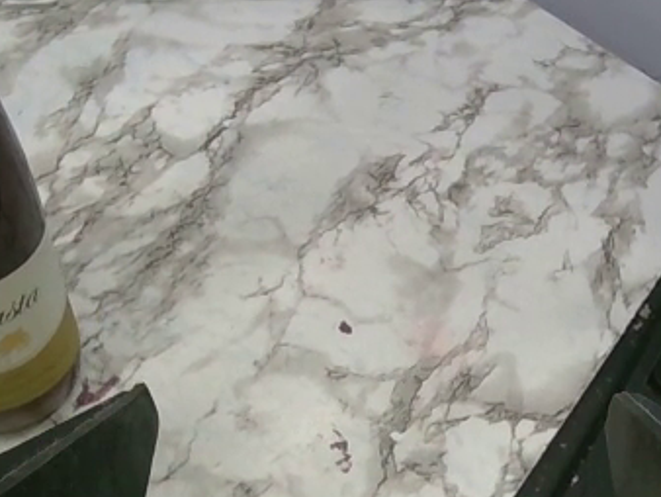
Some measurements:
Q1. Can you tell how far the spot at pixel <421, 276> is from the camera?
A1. Close to 20.0 inches.

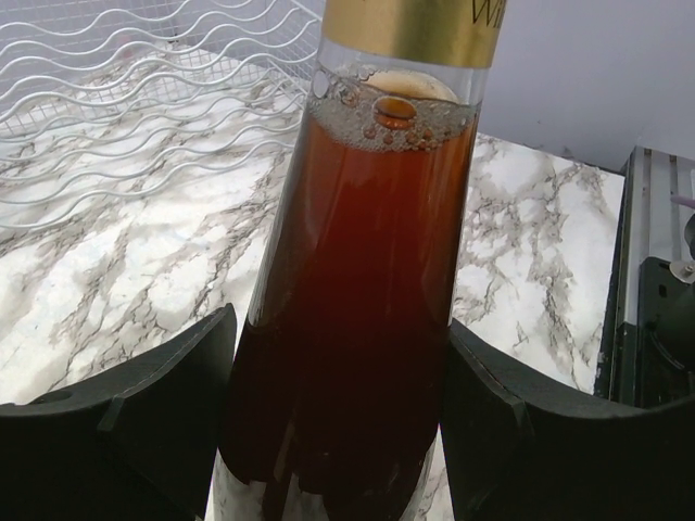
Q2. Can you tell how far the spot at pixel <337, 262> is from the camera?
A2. Close to 3.6 inches.

